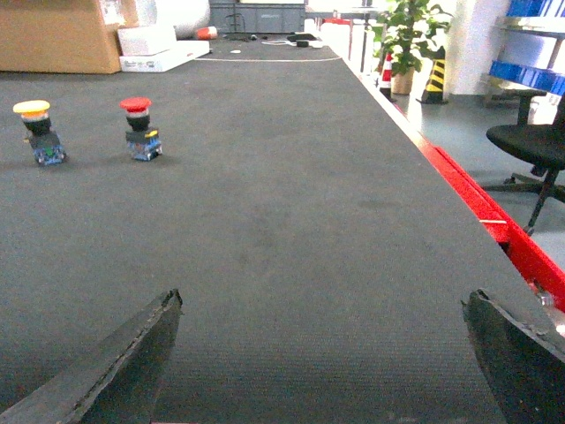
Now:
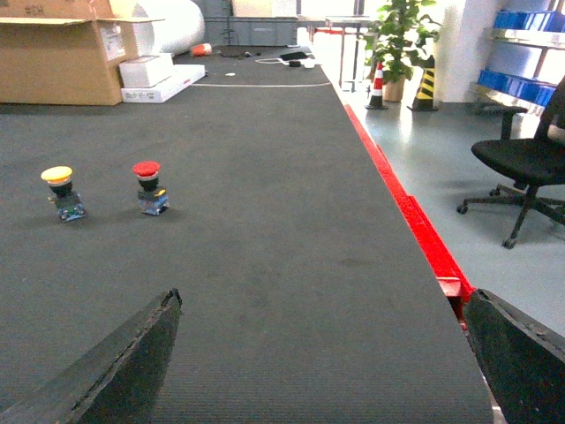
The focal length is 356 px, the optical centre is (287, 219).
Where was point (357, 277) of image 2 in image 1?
[383, 219]
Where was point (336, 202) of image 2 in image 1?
[352, 152]
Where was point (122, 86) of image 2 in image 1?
[120, 54]
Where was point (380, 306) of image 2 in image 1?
[412, 247]
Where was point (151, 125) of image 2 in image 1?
[149, 89]
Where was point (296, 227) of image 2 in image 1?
[307, 173]
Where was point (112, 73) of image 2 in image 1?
[110, 39]
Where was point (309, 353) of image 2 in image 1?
[327, 295]
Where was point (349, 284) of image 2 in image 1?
[373, 225]
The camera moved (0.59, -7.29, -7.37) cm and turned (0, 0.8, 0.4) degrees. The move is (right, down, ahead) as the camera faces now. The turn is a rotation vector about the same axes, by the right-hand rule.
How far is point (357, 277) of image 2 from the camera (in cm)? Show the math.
In image 1: (383, 219)
Lens distortion: small
With the camera's turn undone = (383, 219) rotated by (0, -0.8, -0.4) degrees = (378, 218)
Disparity in y = 218 - 277 = -59 px
Pixels from centre = 218 - 219 = -1 px
Depth = (focal length * move down - pixels from centre * move ahead) / disparity = (356 * (-7.29) - (-1) * (-7.37)) / (-59) = (-2595.24 - 7.37) / (-59) = -2602.61 / (-59) = 44.1 cm
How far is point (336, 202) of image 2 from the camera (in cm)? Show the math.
In image 1: (352, 152)
Lens distortion: small
With the camera's turn undone = (352, 152) rotated by (0, -0.8, -0.4) degrees = (346, 152)
Disparity in y = 152 - 202 = -50 px
Pixels from centre = 152 - 219 = -67 px
Depth = (focal length * move down - pixels from centre * move ahead) / disparity = (356 * (-7.29) - (-67) * (-7.37)) / (-50) = (-2595.24 - 493.79) / (-50) = -3089.03 / (-50) = 61.8 cm
